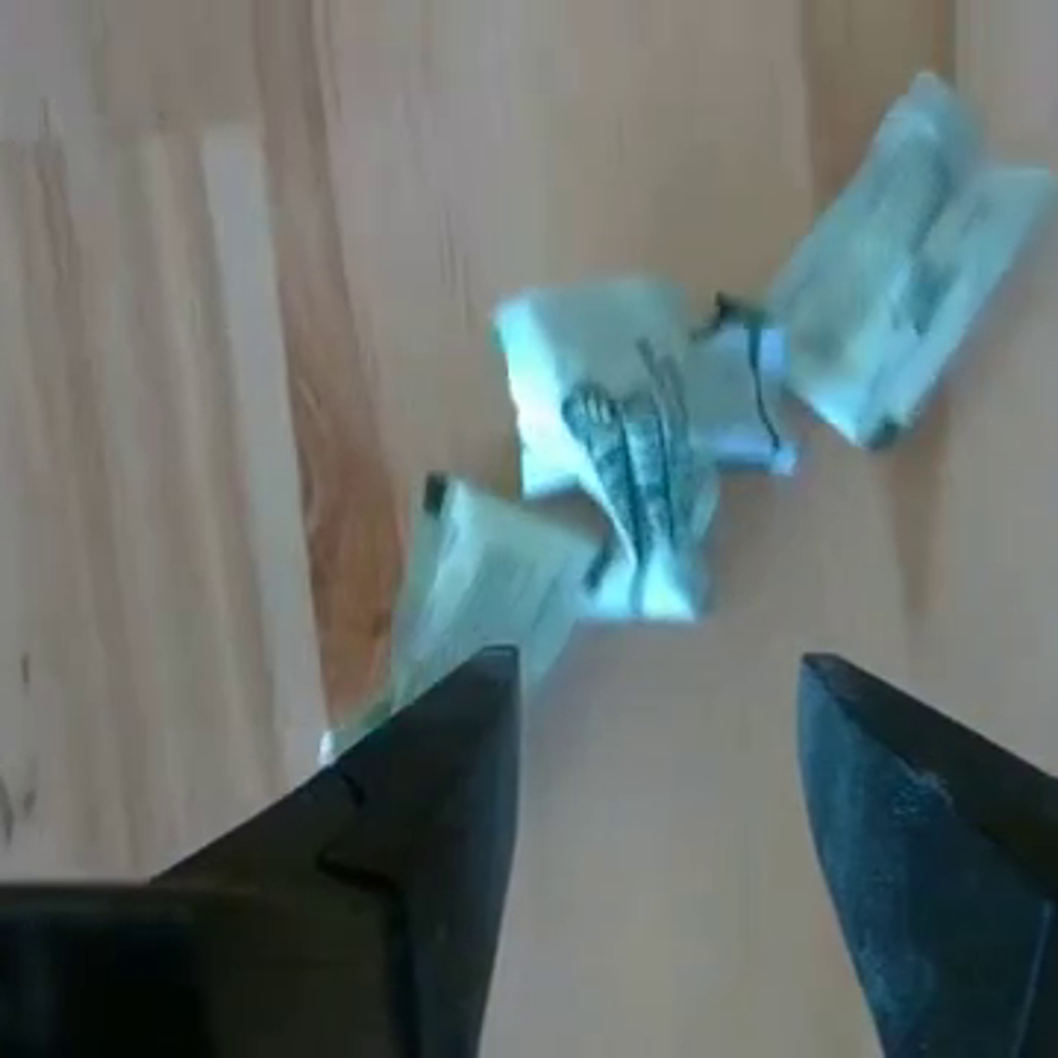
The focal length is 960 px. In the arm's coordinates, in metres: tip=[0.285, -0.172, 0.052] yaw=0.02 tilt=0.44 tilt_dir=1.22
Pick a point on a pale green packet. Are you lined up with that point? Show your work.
Pale green packet: pixel (504, 568)
Going straight down, the gripper lands at: (593, 669)
Error right in the picture ~ -0.016 m
Error up in the picture ~ 0.017 m
Picture right, in the arm's axes = (cos(yaw), sin(yaw)) = (cos(0.02), sin(0.02)) = (1.000, 0.020)
Picture up, in the arm's axes = (-sin(yaw), cos(yaw)) = (-0.020, 1.000)
Move = error right * picture right + error up * picture up = -0.016 * (1.000, 0.020) + 0.017 * (-0.020, 1.000) = (-0.016, 0.017) m
Goal = tip + move = (0.285, -0.172) + (-0.016, 0.017) = (0.269, -0.155) m
Distance to move = sqrt((-0.016)**2 + 0.017**2) = 0.023 m
Lined up (within 0.02 m)? 0.023 >= 0.02, so no
